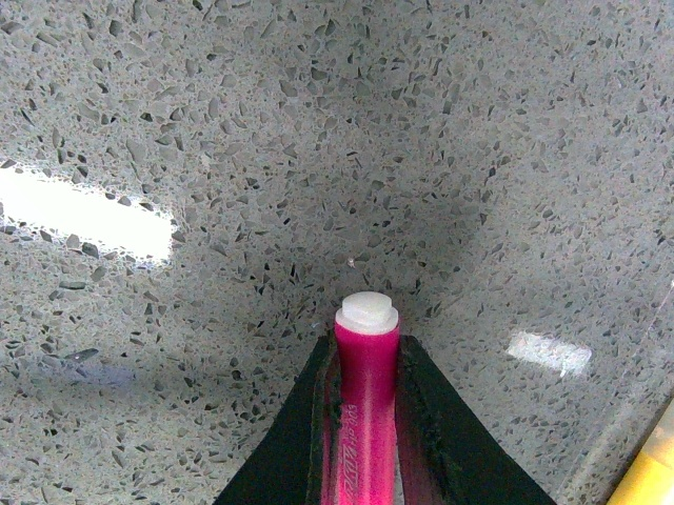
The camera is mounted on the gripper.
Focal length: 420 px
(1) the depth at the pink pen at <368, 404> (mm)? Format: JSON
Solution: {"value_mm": 93}
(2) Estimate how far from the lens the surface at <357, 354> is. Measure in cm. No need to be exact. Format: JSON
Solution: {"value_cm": 9}
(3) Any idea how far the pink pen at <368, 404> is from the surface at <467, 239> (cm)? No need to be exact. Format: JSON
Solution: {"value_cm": 5}
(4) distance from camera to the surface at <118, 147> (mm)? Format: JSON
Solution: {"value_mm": 80}
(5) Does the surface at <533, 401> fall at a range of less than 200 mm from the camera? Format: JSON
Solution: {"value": true}
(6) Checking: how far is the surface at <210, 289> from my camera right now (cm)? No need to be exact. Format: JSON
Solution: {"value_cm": 9}
